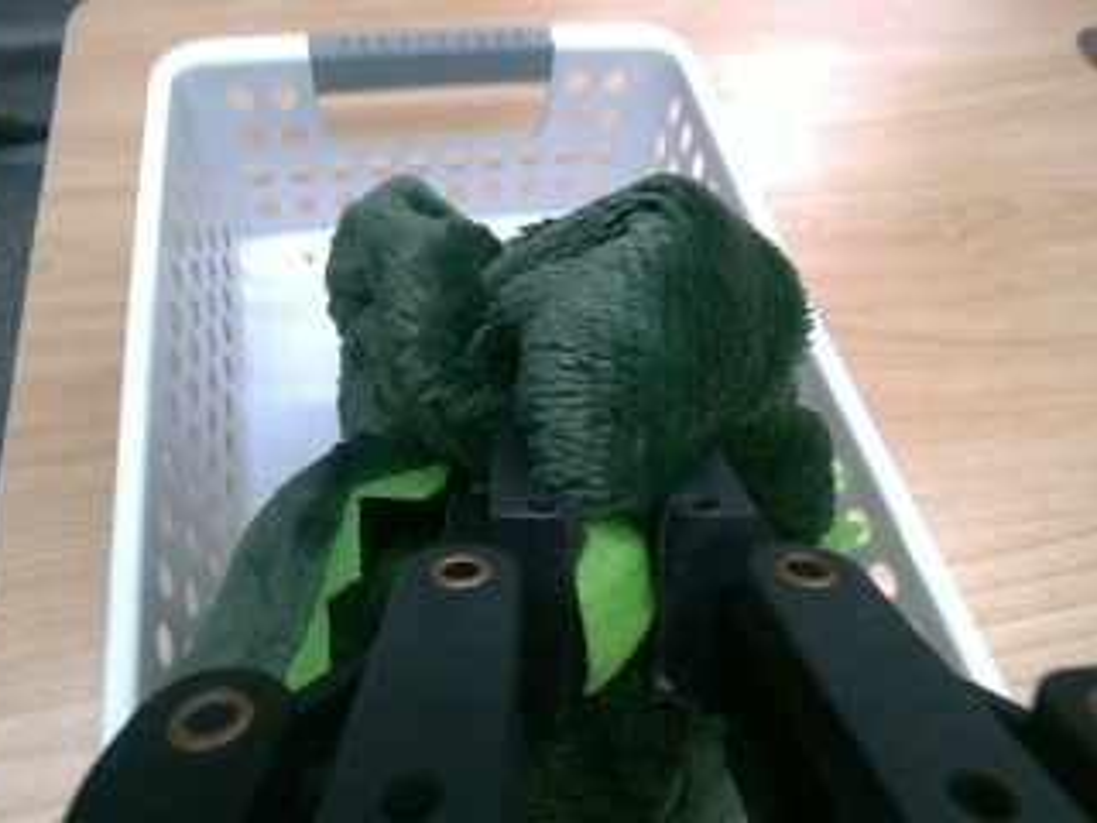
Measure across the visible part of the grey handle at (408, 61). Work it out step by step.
True size ≈ 7.8 cm
Opposite edges: (313, 65), (553, 57)
Size in pixels = √((553 − 313)² + (65 − 57)²) = 240 px
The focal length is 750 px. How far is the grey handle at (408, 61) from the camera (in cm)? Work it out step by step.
Depth = focal length × true size / size in pixels = 750 × 7.8 / 240 = 24.4 cm
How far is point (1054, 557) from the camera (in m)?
0.252
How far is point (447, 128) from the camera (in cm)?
27.7
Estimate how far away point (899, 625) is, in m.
0.065
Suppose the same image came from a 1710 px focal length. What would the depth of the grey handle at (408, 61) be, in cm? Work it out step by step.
Depth = focal length × true size / size in pixels = 1710 × 7.8 / 240 = 55.6 cm
